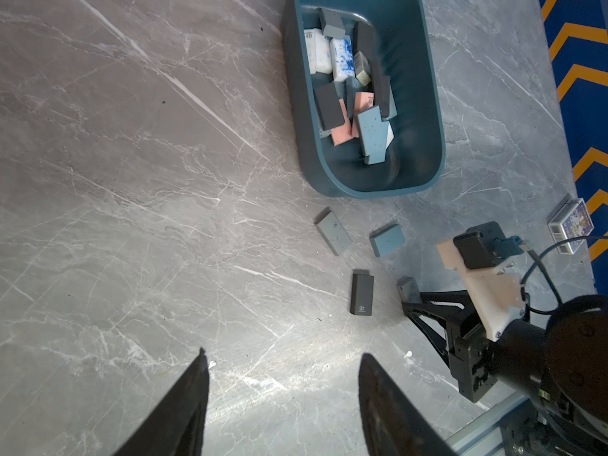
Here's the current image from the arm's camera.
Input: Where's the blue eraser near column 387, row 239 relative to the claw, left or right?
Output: Pretty sure it's right.
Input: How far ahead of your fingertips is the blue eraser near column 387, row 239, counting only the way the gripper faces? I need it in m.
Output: Approximately 0.216m.
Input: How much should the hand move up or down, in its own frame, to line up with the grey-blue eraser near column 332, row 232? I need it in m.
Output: The gripper should go 0.053m down.
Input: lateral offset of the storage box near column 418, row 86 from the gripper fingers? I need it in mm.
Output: Something like 158mm right.
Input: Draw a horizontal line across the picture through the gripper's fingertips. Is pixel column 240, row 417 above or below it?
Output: Pixel column 240, row 417 appears below the gripper's fingertips in the picture.
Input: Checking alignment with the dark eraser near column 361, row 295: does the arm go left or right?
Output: Right, that's it.
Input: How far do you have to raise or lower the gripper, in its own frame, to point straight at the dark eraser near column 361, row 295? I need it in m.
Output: It's 0.119m down in the gripper's frame.
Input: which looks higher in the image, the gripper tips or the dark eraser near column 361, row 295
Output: In the image, the dark eraser near column 361, row 295 appears higher than the gripper tips.
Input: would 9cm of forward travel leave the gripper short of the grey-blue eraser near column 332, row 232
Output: yes
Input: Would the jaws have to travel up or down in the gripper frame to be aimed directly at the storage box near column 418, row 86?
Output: Move the gripper up.
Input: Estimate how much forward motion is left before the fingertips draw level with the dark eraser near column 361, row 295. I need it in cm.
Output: The dark eraser near column 361, row 295 is 17.2cm ahead.
